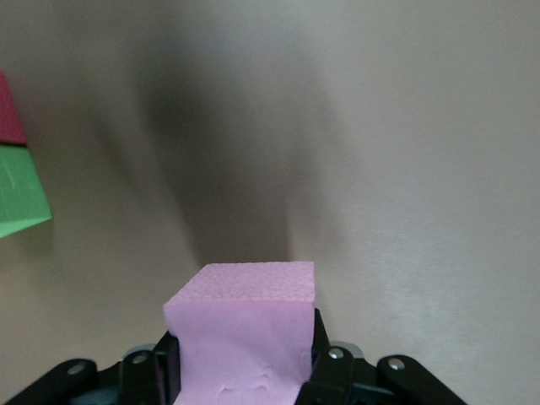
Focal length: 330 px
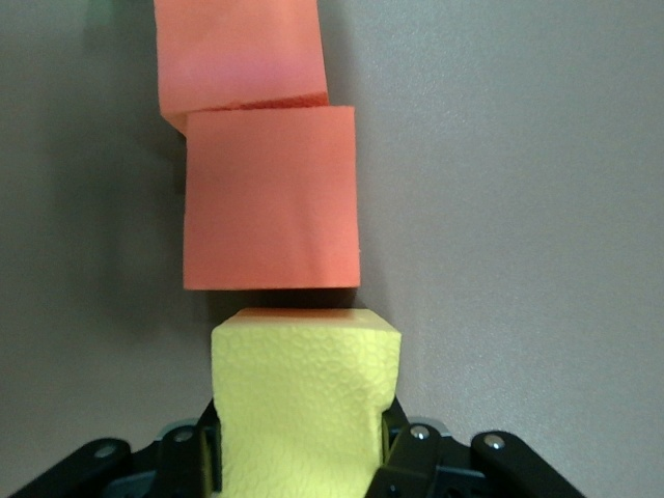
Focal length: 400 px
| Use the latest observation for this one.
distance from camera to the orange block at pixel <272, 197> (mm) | 133 |
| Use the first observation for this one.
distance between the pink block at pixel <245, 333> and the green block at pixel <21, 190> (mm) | 224 |
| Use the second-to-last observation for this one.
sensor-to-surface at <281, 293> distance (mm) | 130 |
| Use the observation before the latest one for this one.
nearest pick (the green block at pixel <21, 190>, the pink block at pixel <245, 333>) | pink block |
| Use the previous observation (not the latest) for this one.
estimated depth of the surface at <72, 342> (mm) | 271 |
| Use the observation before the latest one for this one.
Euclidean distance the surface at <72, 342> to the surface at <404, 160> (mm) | 300 |
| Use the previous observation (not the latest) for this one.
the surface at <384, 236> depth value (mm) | 227 |
